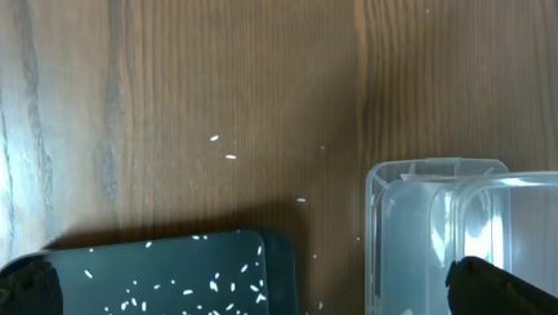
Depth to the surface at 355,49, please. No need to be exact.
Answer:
It's roughly 0.35 m from the lens.
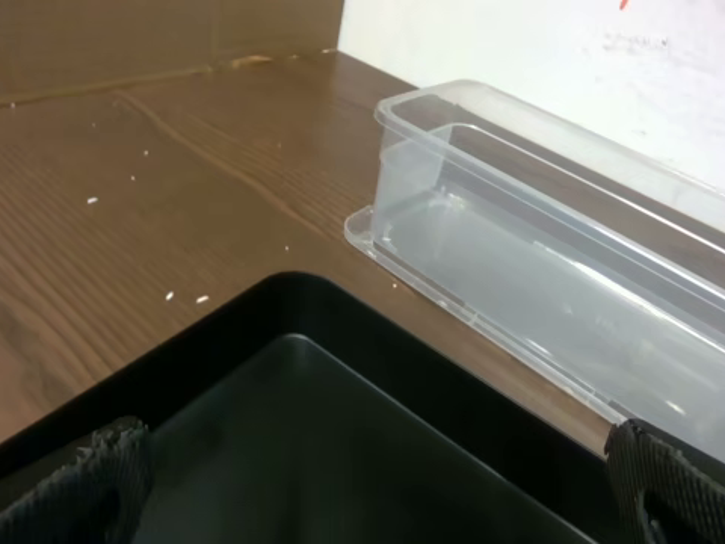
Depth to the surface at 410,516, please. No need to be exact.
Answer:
It's roughly 0.22 m from the lens.
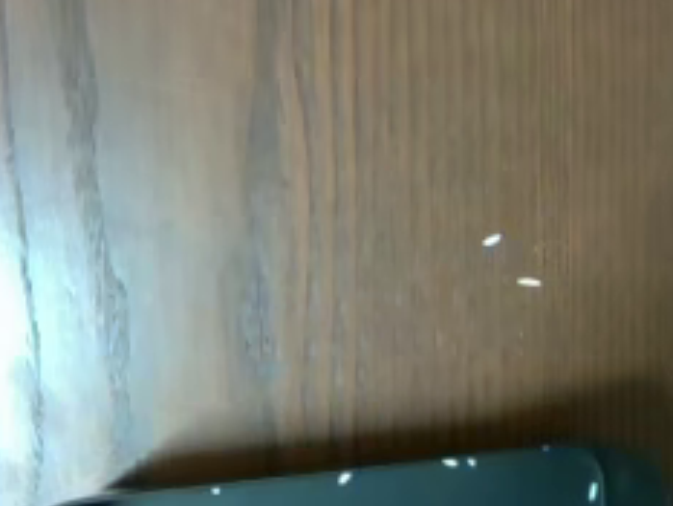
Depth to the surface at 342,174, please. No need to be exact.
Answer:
It's roughly 0.31 m from the lens.
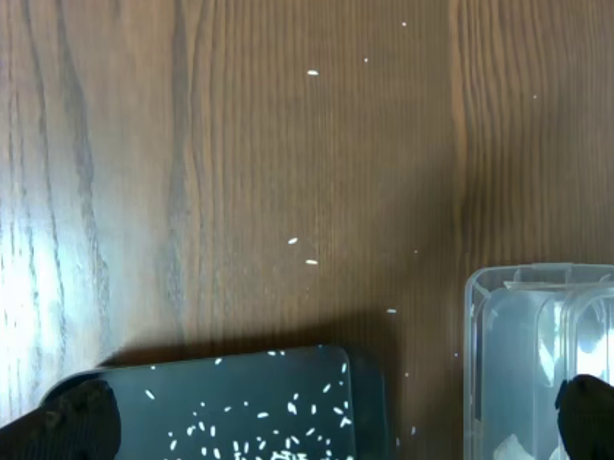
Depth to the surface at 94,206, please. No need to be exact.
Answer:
It's roughly 0.29 m from the lens.
